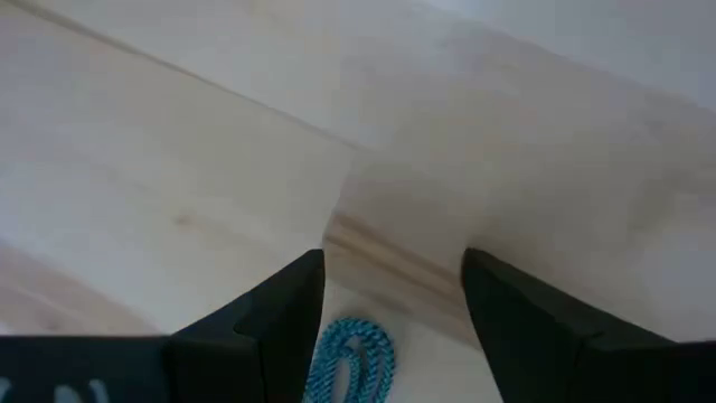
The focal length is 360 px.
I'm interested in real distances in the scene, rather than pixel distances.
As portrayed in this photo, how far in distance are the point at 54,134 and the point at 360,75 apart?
13.0cm

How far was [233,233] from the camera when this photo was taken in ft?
0.444

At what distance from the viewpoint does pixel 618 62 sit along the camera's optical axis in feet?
0.312

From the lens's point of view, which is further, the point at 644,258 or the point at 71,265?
the point at 71,265

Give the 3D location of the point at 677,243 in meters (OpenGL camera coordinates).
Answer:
(0.089, -0.011, -0.101)

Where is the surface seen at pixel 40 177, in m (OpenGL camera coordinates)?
(-0.137, 0.011, -0.153)

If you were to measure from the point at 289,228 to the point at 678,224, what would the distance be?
0.118 m

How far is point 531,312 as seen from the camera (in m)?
0.070

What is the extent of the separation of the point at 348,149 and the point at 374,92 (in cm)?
2.0

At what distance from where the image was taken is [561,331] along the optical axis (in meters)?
0.062

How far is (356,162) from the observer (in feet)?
0.388

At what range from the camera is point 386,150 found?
0.115m

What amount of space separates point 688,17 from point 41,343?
13.9cm

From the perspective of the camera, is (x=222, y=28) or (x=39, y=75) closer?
(x=222, y=28)

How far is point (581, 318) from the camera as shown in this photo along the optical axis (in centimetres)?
6.4

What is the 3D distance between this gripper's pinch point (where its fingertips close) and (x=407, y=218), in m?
0.017

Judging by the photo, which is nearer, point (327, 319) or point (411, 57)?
point (411, 57)

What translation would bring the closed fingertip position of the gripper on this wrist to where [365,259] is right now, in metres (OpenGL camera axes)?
(-0.010, 0.000, -0.016)

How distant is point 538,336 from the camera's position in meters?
0.069

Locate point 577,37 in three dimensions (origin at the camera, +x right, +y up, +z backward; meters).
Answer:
(0.058, 0.045, -0.096)

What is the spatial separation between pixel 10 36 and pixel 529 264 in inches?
8.19

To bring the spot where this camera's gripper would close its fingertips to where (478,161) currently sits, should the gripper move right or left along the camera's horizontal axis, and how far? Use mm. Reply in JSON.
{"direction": "right", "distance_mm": 24}

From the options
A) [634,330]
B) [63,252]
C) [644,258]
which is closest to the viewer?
[634,330]

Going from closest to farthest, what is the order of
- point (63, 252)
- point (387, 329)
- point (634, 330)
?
point (634, 330) → point (387, 329) → point (63, 252)

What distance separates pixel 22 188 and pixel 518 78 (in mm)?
202

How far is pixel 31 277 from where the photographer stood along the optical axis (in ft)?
0.547

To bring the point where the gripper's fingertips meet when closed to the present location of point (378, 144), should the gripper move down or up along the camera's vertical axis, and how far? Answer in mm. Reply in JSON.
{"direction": "up", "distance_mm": 37}
